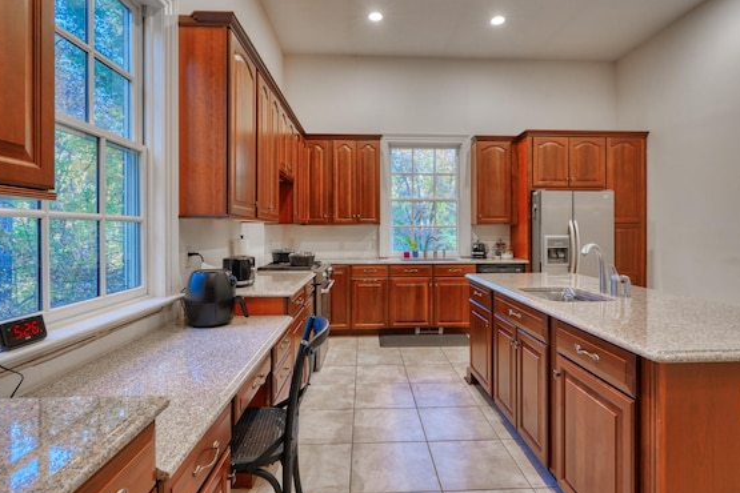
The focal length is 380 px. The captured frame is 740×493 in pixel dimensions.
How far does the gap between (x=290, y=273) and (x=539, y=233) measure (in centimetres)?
285

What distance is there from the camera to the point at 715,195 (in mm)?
3522

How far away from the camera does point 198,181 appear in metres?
2.12

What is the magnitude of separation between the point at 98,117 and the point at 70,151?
0.80 ft

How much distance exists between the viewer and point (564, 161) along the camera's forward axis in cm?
438

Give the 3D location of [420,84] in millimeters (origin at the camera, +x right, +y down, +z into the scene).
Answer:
(688, -2175, 4995)

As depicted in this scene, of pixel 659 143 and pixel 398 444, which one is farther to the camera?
pixel 659 143

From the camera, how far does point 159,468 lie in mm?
819

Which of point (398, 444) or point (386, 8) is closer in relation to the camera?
point (398, 444)

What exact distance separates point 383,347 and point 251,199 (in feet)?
7.97

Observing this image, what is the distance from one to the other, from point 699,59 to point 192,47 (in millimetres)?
4678

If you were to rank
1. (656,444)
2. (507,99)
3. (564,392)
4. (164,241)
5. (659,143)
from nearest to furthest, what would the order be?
1. (656,444)
2. (564,392)
3. (164,241)
4. (659,143)
5. (507,99)

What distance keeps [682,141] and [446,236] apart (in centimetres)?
281

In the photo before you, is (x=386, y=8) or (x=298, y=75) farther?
(x=298, y=75)

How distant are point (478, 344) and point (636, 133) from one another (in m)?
3.47

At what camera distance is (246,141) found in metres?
2.37

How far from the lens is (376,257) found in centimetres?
509

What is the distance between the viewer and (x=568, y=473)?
1.67 metres

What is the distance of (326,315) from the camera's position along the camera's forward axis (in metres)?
4.05

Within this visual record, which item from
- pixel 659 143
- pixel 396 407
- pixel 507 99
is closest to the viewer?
pixel 396 407

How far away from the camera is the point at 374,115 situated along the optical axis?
499 centimetres

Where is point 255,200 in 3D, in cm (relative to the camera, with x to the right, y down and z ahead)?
(-76, -31, 256)

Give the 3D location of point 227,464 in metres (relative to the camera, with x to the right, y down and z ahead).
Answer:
(-0.45, 0.69, 1.23)
